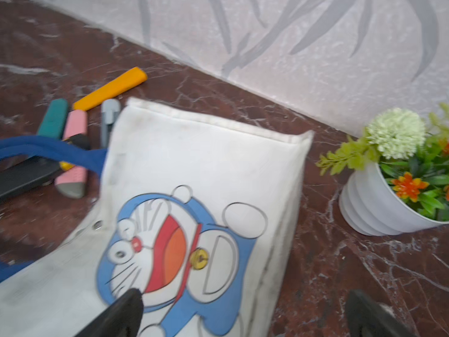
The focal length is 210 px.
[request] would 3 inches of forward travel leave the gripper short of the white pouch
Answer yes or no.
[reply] yes
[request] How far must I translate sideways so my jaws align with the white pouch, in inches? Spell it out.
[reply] two inches to the left
